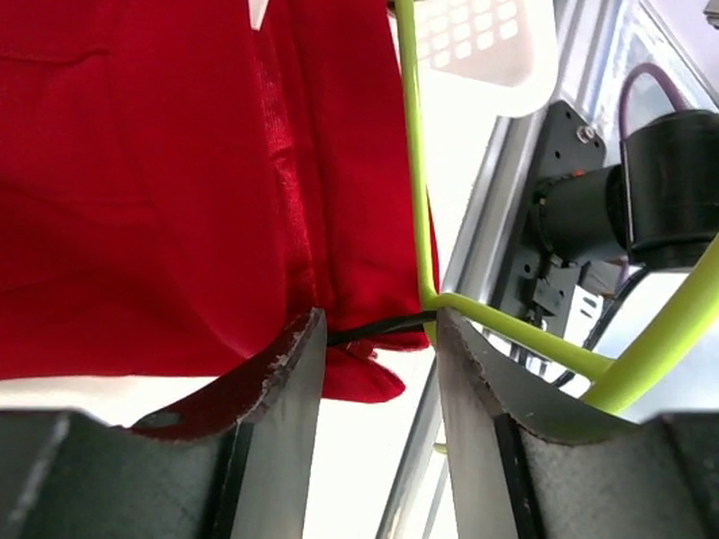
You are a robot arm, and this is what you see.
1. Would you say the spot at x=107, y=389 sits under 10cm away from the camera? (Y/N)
N.
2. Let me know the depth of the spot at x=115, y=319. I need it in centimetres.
21
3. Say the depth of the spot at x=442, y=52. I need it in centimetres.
29
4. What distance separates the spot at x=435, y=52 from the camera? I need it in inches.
12
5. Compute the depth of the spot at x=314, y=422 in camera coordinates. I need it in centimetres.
13
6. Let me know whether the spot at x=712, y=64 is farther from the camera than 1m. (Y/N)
N.
